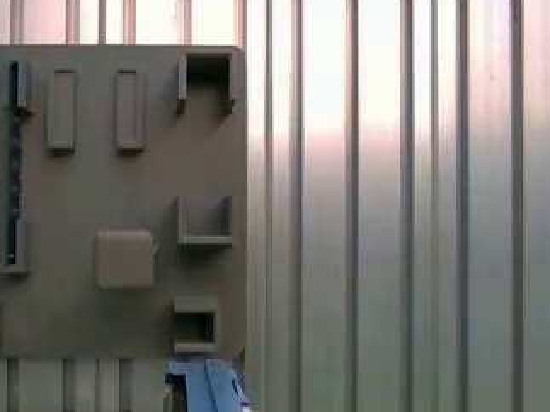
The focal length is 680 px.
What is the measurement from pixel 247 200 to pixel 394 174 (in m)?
0.106

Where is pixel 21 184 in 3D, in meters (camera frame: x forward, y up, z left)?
(0.444, 0.015, 0.173)

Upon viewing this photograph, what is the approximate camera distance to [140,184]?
45.8 centimetres

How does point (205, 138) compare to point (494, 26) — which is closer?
point (205, 138)

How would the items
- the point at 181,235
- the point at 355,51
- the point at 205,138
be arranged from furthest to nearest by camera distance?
the point at 355,51
the point at 205,138
the point at 181,235

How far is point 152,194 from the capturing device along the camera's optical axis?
0.459 m

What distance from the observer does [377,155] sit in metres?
0.495

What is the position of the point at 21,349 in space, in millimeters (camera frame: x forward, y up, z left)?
(438, -98, 173)

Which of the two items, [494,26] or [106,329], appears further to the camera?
[494,26]

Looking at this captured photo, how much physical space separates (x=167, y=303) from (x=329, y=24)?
0.229 meters

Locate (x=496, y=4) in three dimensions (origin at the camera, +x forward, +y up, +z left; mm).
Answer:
(517, 144, -156)

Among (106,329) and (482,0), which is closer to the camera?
(106,329)

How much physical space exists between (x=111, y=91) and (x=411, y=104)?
212 millimetres

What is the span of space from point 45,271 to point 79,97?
121mm

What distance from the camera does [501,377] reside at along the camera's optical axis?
0.498 metres

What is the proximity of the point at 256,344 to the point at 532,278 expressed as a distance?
20.2 cm

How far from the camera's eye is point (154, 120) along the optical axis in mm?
461

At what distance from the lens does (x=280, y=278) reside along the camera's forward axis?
1.569 feet

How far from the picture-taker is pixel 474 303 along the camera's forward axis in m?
0.498

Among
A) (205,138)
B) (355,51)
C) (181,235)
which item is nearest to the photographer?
(181,235)

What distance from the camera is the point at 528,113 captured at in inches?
20.26

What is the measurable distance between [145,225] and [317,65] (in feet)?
0.548

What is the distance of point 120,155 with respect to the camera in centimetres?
45.6
